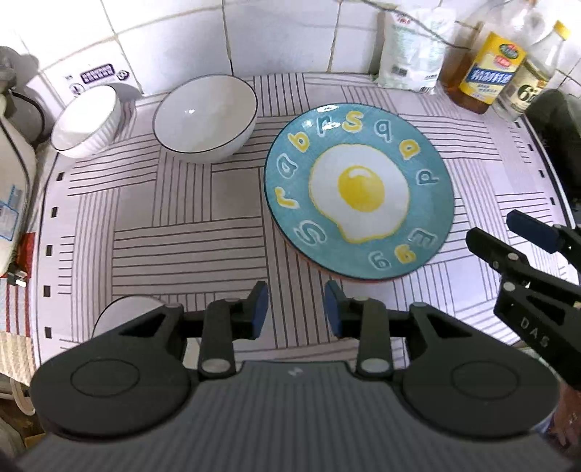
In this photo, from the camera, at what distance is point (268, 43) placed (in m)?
0.311

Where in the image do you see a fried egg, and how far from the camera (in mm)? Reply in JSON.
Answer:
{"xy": [359, 196], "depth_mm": 270}

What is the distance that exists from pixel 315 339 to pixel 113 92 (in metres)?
0.401

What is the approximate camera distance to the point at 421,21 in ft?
0.831

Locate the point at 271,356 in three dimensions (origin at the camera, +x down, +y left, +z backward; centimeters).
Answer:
(12.5, 2.2, -23.7)

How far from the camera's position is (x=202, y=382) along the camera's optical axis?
0.054m

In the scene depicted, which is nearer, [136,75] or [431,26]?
[431,26]

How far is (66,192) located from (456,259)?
523mm

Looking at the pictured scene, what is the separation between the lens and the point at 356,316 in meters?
0.096

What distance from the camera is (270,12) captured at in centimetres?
26.4

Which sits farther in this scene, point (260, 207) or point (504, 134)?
point (504, 134)

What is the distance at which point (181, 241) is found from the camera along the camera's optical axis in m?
0.271

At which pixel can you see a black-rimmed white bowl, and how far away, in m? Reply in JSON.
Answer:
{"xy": [204, 118], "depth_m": 0.305}

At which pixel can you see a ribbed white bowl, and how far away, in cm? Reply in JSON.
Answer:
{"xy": [85, 123], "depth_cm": 29.8}

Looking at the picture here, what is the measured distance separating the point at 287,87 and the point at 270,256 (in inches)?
9.40

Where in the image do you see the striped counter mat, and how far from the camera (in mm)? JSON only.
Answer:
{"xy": [163, 225], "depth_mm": 275}

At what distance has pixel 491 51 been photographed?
0.811 feet

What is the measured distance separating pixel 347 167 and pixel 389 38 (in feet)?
0.676

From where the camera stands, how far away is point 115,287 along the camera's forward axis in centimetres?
24.9

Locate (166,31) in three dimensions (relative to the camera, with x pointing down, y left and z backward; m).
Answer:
(-0.253, 0.168, -0.255)

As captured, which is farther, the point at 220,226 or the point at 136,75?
the point at 136,75
